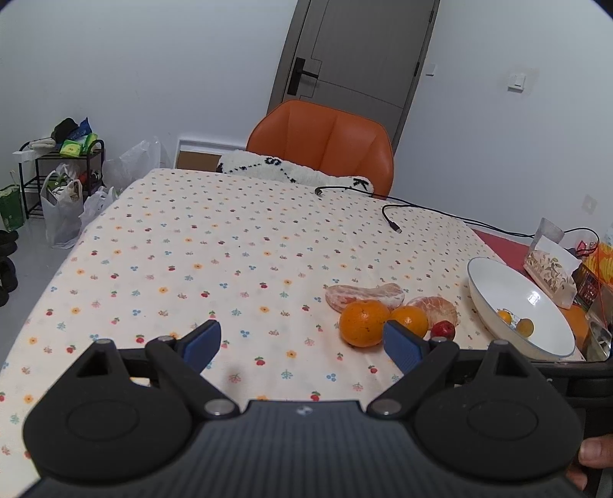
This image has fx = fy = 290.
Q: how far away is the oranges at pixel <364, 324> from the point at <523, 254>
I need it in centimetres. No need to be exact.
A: 70 centimetres.
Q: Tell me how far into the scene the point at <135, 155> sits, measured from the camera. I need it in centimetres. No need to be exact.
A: 123 centimetres.
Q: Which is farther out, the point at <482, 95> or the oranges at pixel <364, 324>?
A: The point at <482, 95>.
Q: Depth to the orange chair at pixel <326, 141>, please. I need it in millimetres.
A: 902 millimetres.
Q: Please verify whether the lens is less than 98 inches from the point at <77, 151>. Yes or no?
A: Yes.
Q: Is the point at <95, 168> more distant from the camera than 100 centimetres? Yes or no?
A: Yes.
